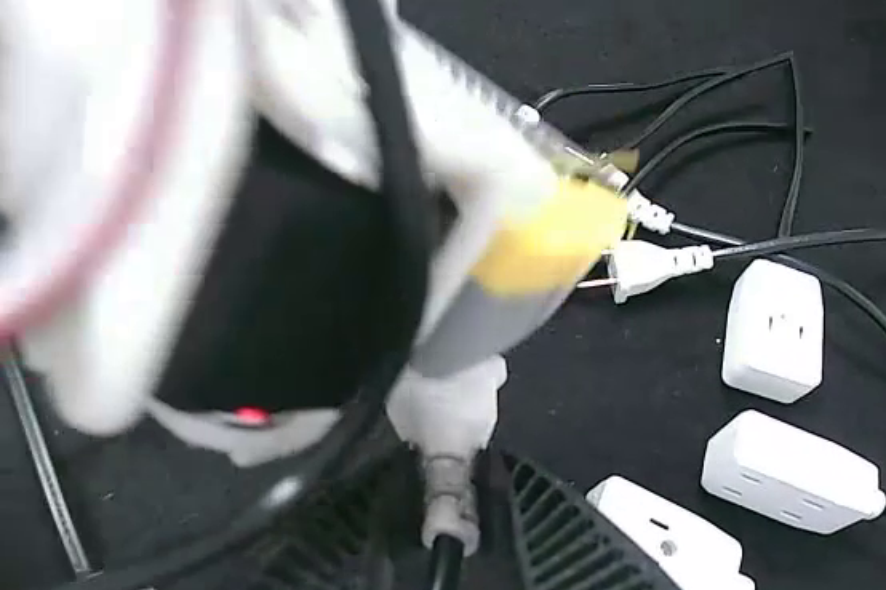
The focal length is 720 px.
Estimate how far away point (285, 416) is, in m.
0.081
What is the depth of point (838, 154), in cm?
33.0
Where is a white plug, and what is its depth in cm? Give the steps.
Pixel: (765, 466)
Opposite edges: (778, 520), (812, 436)
Size in pixels = sqrt((812 - 778)**2 + (520 - 436)**2) = 91 px
Real size ~ 3.1 cm
Distance from the camera = focal length * real size / size in pixels = 720 * 3.1 / 91 = 24.5 cm
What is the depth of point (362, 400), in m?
0.082
